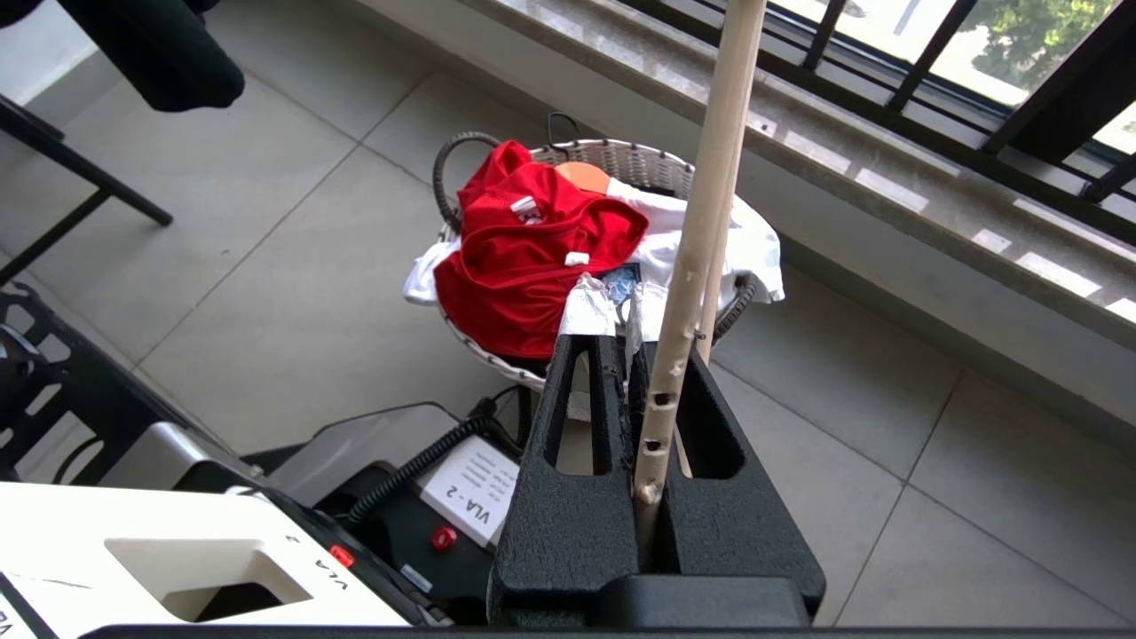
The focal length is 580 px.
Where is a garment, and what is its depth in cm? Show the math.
Location: (534, 220)
Edges: (460, 328), (575, 186)
Apparent span = √((575 - 460)² + (328 - 186)²) = 183 px
Physical span ≈ 20.8 cm
Depth = focal length × physical span / apparent span = 580 × 20.8 / 183 = 65.9 cm
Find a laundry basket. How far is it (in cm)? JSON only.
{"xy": [644, 167], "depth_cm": 77.9}
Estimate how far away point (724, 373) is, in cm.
98.8
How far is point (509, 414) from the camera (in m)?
0.95
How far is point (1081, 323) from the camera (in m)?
0.74
